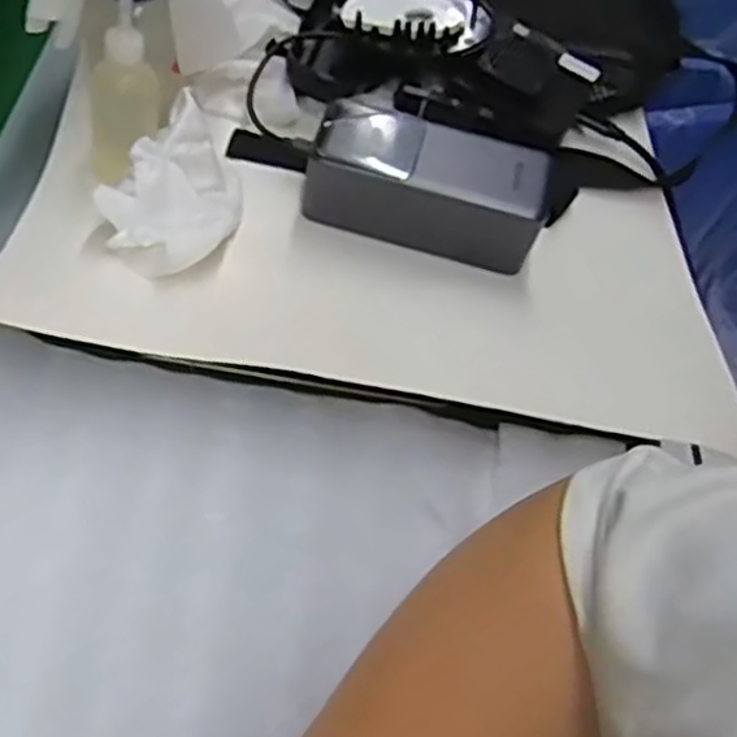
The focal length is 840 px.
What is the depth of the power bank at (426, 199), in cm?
47.0
